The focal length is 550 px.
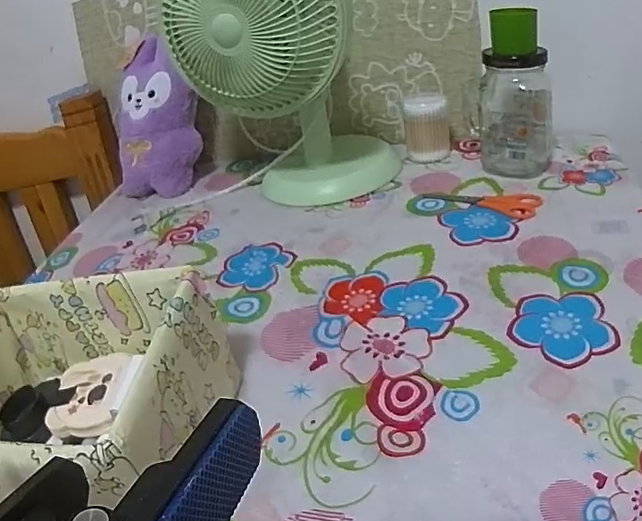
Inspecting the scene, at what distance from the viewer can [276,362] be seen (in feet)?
1.320

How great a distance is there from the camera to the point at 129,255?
0.608 metres

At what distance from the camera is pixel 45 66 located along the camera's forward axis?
79.0 cm

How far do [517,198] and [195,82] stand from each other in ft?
1.193

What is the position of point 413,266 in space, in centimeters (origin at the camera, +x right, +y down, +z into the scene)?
(8.0, 0.5, 47.4)

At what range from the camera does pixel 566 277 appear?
414mm

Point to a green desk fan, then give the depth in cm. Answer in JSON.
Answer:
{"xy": [272, 43], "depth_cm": 48.6}

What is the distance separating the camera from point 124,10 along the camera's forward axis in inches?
28.35

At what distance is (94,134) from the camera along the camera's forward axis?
783mm

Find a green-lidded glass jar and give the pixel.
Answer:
(518, 101)

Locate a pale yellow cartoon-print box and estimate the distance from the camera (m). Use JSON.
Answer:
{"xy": [183, 330], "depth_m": 0.311}

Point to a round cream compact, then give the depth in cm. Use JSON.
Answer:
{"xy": [89, 397], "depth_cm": 34.0}

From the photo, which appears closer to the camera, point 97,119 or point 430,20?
point 430,20

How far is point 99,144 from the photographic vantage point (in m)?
0.791

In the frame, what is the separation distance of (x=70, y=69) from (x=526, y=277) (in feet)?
2.467

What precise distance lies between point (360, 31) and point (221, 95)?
0.231 meters

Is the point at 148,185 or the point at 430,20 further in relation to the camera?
the point at 148,185

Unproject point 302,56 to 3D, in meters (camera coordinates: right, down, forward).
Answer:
(-0.025, -0.191, 0.500)

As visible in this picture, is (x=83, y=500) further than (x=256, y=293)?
No

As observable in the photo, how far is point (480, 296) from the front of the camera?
0.418 meters

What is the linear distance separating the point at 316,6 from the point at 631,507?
46.4 centimetres
